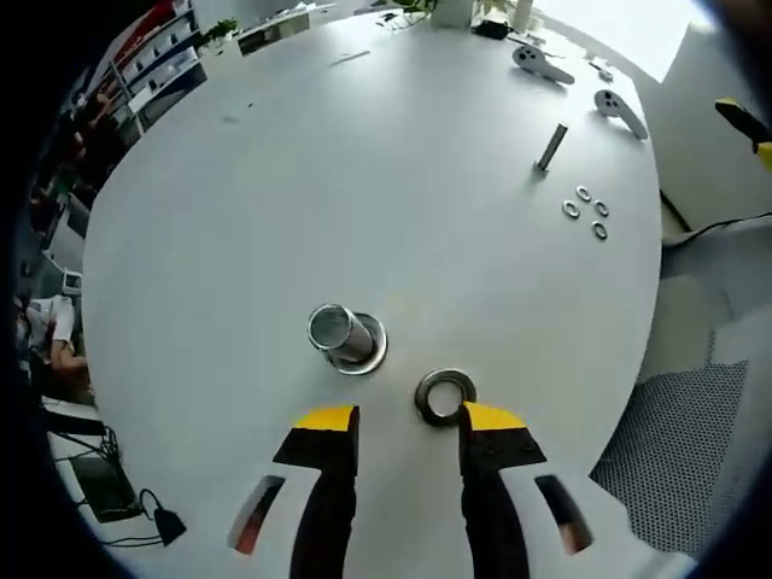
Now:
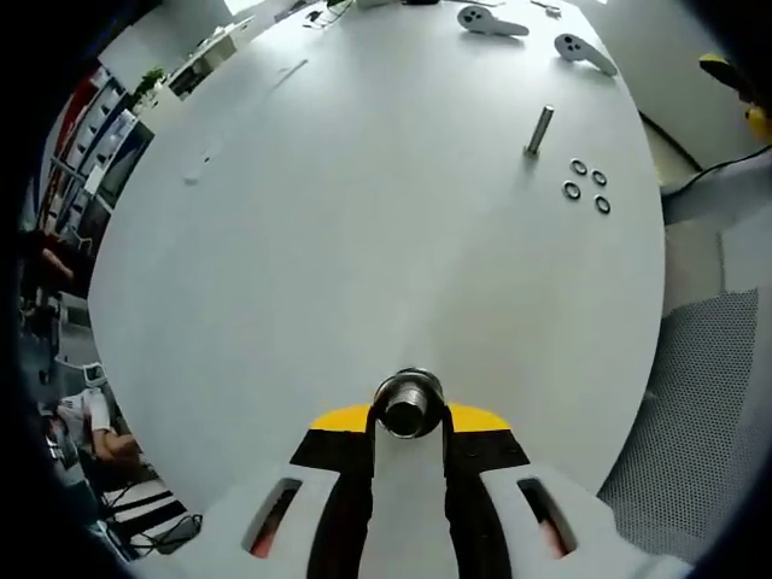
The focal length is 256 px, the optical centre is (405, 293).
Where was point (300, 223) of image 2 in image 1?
[312, 172]
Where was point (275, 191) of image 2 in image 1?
[300, 143]
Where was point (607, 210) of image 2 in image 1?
[604, 237]
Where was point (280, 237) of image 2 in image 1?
[289, 178]
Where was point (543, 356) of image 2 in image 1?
[509, 351]
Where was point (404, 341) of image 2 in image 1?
[367, 293]
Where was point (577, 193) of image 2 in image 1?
[576, 213]
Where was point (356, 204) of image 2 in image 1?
[366, 168]
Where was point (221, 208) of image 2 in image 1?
[248, 146]
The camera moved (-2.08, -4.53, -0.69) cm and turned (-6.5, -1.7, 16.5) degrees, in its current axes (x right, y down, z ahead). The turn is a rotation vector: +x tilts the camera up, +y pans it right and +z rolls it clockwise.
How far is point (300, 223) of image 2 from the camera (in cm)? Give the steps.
Match in image 1: (312, 172)
Lens distortion: too large to triangulate
Estimated depth ~ 20.2 cm
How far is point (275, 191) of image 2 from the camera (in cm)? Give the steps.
Match in image 1: (300, 143)
Lens distortion: too large to triangulate
Estimated depth ~ 21.5 cm
